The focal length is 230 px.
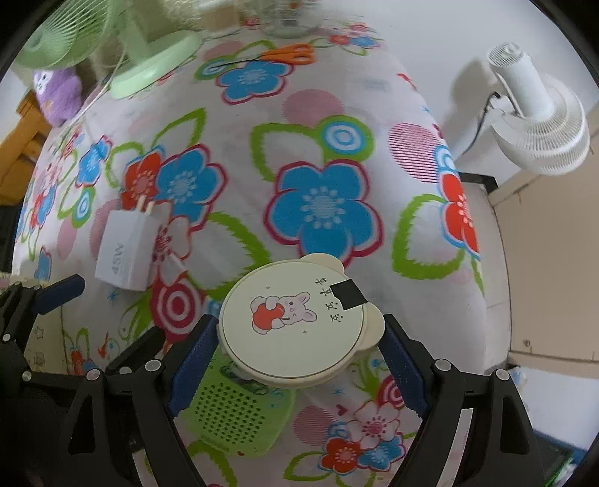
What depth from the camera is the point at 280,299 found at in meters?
0.111

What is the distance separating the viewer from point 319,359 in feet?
0.296

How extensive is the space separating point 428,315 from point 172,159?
241 mm

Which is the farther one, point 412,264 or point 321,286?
point 412,264

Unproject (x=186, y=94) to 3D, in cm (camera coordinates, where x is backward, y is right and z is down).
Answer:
(-18.8, -12.4, -18.0)

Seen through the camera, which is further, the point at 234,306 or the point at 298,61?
the point at 298,61

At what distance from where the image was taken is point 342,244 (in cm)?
14.9

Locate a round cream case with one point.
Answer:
[292,329]

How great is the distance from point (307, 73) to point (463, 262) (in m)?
0.230

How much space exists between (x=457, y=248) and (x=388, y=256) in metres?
0.061

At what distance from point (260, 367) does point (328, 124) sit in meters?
0.180

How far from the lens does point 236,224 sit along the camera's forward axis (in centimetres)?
15.4

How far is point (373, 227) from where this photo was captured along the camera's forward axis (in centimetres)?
15.0

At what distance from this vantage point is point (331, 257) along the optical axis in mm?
128

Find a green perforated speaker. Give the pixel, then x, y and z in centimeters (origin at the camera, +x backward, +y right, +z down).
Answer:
(228, 412), at (-12.4, -4.6, 10.4)

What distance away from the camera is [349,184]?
0.514ft

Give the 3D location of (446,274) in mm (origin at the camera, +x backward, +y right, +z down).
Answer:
(-141, 108, 13)

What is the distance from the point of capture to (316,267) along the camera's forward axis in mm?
121

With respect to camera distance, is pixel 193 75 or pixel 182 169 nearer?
pixel 182 169
